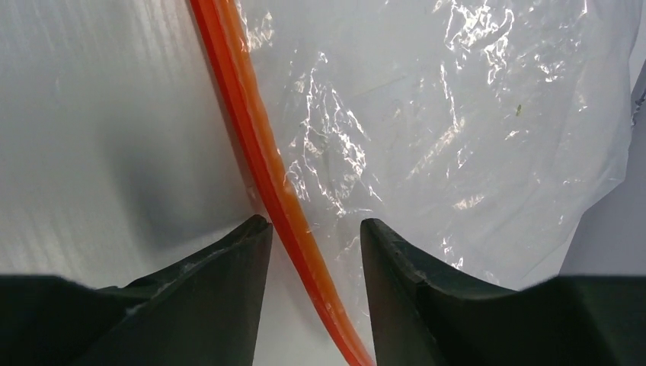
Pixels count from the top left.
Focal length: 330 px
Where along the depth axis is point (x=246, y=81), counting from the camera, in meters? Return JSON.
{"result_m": 0.124}
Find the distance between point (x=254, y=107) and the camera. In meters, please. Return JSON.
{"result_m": 0.129}
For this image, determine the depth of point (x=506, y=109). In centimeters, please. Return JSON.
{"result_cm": 22.8}
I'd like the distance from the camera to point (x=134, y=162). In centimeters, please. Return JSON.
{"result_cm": 11.8}
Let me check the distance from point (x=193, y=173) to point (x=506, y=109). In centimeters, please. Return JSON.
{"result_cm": 21.0}
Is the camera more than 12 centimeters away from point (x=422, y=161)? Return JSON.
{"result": true}
